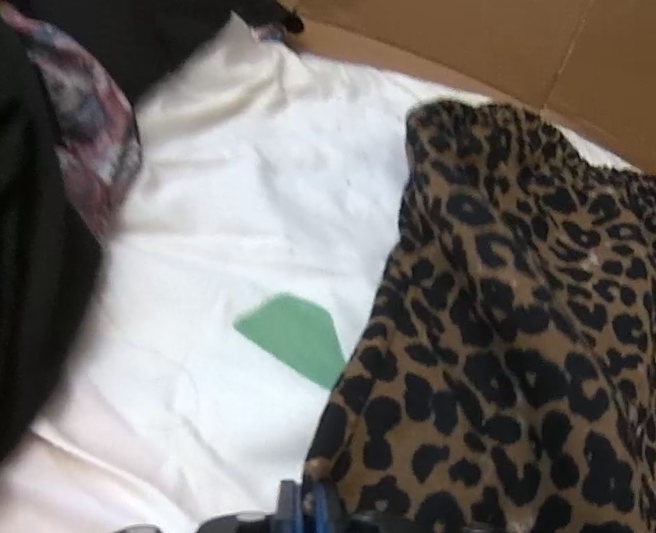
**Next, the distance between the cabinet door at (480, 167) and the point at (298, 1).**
Not in frame

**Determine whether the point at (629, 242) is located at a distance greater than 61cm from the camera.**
Nope

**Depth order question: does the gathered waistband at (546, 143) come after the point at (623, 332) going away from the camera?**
Yep

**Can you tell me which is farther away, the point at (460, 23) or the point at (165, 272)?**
The point at (460, 23)

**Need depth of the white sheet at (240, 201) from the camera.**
29.8cm

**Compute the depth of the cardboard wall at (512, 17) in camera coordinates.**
53.5cm

